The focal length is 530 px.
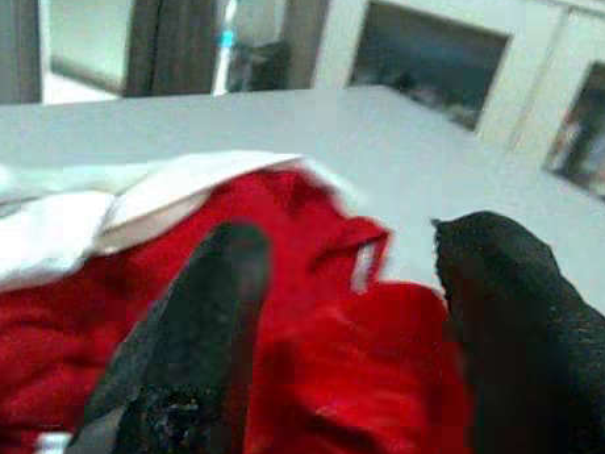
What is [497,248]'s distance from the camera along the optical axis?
0.082 m

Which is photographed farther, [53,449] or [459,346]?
[53,449]

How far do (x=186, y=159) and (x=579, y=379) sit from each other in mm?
282

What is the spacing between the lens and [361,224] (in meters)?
0.364

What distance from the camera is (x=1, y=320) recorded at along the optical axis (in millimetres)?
183

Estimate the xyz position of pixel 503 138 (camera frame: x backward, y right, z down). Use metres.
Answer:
(-0.910, 0.350, -0.154)

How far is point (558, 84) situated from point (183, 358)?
3.062 ft

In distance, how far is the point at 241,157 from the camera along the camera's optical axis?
1.091 feet

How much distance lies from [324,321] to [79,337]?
10.8 centimetres

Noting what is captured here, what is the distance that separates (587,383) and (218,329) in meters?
0.044

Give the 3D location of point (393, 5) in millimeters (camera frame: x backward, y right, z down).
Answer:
(-884, 157, -380)

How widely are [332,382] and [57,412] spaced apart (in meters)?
0.103

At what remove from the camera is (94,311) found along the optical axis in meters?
0.220

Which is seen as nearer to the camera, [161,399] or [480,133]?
[161,399]

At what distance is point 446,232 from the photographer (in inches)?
3.89

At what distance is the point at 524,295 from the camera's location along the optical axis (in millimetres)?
72

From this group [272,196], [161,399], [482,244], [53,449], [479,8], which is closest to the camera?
[161,399]

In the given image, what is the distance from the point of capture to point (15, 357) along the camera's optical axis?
0.180 meters

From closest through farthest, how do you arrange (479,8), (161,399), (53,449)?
1. (161,399)
2. (53,449)
3. (479,8)

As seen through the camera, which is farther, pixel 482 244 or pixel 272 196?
pixel 272 196

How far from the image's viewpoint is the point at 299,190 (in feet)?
1.175

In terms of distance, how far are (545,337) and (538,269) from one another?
0.012m

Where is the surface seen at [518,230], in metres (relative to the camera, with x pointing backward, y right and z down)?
(-0.088, 0.036, 0.001)
